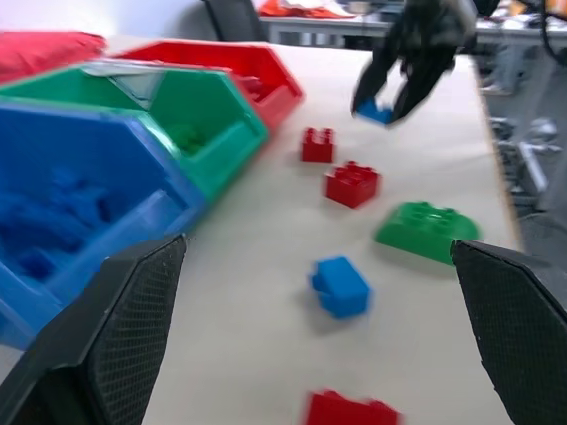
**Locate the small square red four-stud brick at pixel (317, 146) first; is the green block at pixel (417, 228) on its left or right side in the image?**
right

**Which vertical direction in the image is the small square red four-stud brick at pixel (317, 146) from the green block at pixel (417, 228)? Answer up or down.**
up

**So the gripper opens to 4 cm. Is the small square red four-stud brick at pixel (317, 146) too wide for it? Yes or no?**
no

